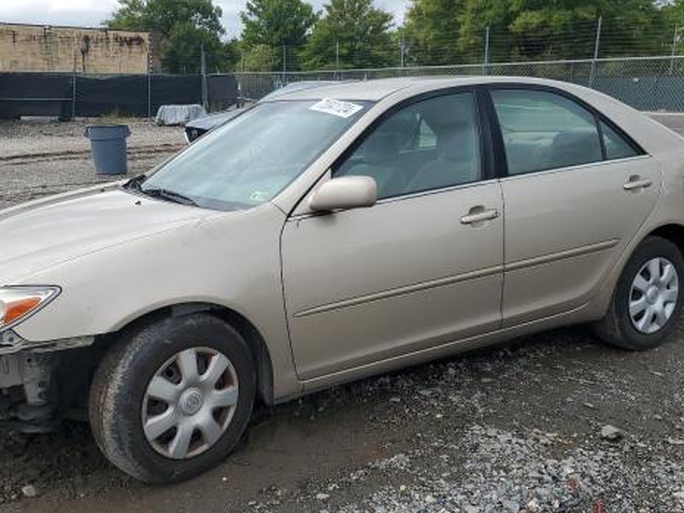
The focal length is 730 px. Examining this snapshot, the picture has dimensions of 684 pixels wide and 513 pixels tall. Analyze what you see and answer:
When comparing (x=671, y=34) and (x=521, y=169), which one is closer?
(x=521, y=169)

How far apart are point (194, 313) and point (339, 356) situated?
73 cm

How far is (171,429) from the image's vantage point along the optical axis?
114 inches

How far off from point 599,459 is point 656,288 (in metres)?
1.54

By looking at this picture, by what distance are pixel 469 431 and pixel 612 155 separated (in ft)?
6.03

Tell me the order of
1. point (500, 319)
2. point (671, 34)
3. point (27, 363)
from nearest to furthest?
point (27, 363), point (500, 319), point (671, 34)

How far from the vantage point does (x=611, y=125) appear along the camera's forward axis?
4256mm

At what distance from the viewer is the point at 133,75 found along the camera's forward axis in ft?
99.6

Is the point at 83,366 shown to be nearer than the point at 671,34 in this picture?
Yes

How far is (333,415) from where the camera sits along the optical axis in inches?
143

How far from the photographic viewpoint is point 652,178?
167 inches

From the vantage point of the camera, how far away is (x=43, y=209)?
3611 millimetres

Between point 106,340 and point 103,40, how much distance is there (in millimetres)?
42921

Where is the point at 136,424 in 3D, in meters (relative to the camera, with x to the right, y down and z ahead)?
(-0.80, 0.65, 2.76)

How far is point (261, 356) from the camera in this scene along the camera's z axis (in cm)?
312

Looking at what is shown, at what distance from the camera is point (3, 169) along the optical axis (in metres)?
14.6

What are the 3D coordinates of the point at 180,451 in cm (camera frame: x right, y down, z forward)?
(-66, 80, 291)

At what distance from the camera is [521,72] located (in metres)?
23.3

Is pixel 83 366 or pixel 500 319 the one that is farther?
pixel 500 319

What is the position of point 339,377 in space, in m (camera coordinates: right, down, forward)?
(-0.01, 0.55, 3.32)

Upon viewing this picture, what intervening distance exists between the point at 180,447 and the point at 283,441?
24.0 inches

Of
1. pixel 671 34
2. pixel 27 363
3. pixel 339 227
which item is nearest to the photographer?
pixel 27 363

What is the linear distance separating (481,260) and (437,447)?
936 millimetres
